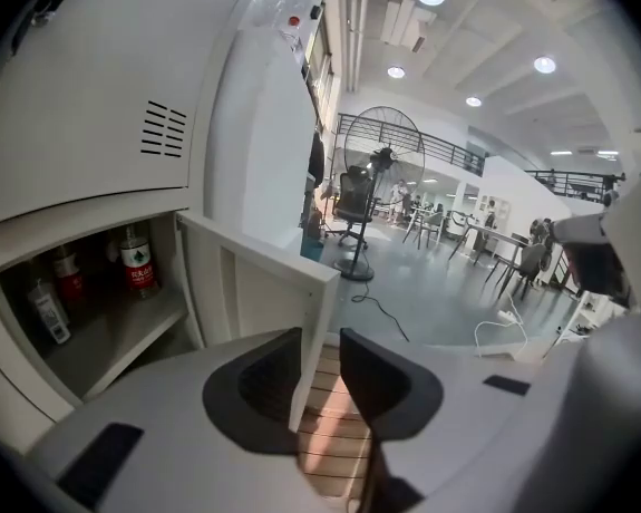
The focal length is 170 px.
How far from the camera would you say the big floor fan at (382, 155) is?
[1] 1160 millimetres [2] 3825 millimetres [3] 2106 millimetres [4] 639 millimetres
[1]
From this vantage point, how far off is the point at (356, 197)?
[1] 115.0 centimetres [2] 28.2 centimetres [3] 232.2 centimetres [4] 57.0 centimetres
[3]
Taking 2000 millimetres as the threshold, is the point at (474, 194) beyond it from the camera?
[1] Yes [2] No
[1]
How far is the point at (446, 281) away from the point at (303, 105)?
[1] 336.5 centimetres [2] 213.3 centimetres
[2]
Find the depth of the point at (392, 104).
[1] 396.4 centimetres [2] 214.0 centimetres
[1]
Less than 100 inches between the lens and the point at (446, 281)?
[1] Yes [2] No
[1]
